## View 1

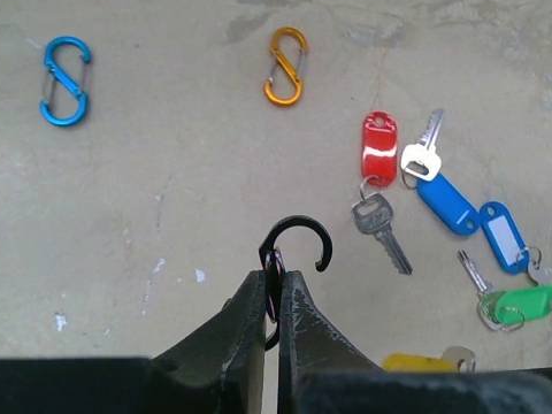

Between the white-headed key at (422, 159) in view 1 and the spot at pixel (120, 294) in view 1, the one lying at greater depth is the white-headed key at (422, 159) in view 1.
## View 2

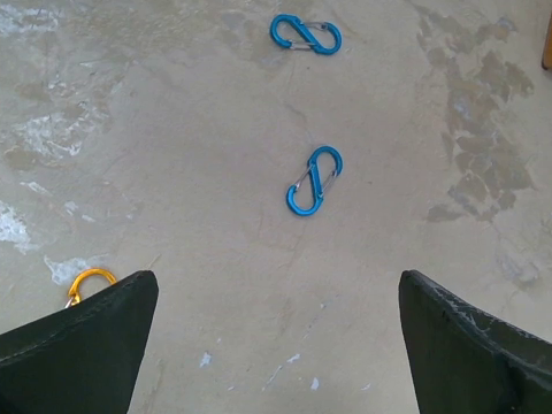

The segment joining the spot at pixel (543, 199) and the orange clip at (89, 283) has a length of 35.2 cm.
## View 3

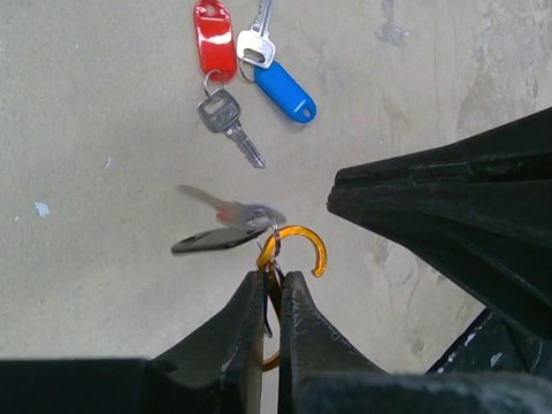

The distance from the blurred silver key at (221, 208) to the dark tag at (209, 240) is 2.0 cm.
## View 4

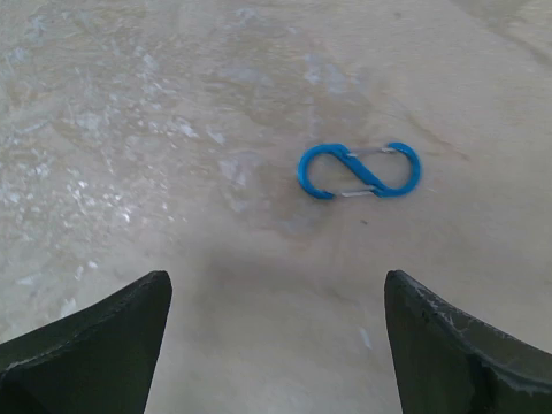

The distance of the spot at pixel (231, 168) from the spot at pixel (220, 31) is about 5.6 cm.
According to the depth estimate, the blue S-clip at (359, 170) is 18.3 cm from the camera.
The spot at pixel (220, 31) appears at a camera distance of 18.4 cm.
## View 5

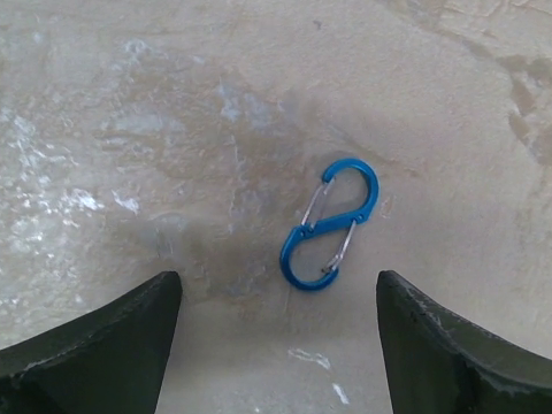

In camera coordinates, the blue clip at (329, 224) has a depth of 16.4 cm.
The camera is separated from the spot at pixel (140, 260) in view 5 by 15.3 cm.
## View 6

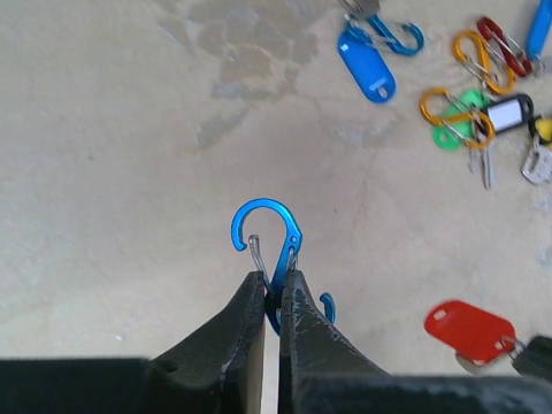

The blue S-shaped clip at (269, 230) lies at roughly 24.8 cm from the camera.
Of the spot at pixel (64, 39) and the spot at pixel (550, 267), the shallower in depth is the spot at pixel (64, 39).
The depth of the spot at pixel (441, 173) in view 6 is 27.6 cm.
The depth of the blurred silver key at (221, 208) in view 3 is 26.1 cm.
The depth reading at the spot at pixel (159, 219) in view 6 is 23.3 cm.
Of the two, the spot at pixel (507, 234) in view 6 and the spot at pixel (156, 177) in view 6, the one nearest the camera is the spot at pixel (156, 177) in view 6.
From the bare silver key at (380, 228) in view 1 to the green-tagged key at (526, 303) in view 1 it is 10.1 cm.
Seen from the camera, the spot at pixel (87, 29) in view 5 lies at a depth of 14.9 cm.
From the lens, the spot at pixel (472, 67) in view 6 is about 28.2 cm away.
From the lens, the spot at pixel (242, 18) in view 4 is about 18.5 cm away.
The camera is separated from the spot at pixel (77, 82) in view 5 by 14.9 cm.
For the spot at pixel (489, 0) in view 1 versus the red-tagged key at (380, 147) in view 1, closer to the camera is the red-tagged key at (380, 147) in view 1.
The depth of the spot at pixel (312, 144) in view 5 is 16.4 cm.
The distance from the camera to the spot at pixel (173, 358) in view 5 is 15.5 cm.
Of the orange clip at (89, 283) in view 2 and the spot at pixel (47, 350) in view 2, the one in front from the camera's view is the spot at pixel (47, 350) in view 2.
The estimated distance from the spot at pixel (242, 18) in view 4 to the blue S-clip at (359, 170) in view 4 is 7.9 cm.
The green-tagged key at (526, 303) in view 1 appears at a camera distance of 26.3 cm.
